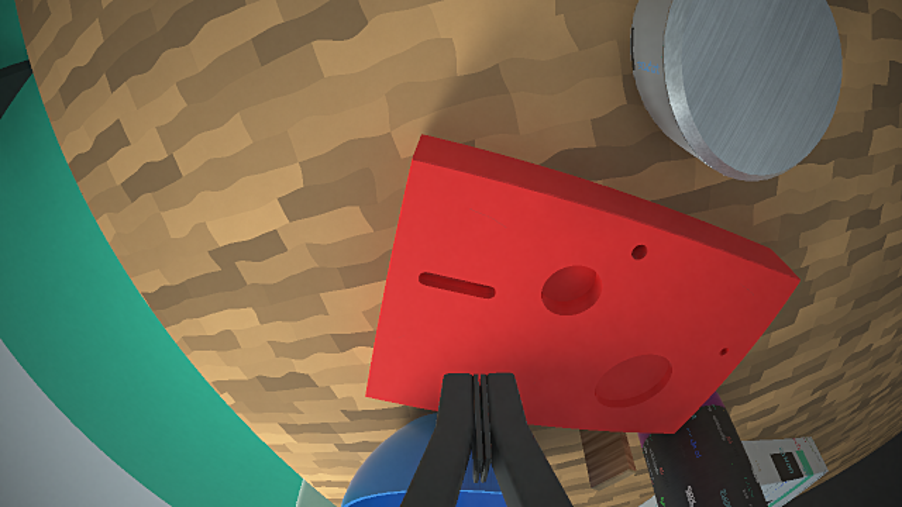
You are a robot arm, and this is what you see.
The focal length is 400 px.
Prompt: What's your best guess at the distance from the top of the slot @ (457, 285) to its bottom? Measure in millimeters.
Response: Approx. 7 mm

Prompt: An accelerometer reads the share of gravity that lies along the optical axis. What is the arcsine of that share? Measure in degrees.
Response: Approx. 58°

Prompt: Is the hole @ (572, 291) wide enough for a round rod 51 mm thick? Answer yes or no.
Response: No

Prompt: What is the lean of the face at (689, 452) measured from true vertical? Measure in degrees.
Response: Approx. 0°

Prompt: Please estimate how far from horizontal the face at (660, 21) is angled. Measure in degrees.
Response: Approx. 89°

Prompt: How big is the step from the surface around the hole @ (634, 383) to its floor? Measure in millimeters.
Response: Approx. 5 mm

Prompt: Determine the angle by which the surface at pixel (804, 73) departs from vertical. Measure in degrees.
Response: Approx. 90°

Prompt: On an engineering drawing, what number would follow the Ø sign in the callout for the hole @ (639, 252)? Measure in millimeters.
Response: Approx. 7 mm

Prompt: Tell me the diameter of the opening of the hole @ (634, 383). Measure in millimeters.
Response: Approx. 41 mm

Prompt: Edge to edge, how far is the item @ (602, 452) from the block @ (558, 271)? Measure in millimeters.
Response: Approx. 5 mm

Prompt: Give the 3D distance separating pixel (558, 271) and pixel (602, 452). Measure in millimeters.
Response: Approx. 133 mm

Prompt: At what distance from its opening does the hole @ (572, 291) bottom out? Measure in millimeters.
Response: Approx. 9 mm

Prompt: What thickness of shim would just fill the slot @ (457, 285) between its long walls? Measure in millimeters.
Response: Approx. 6 mm

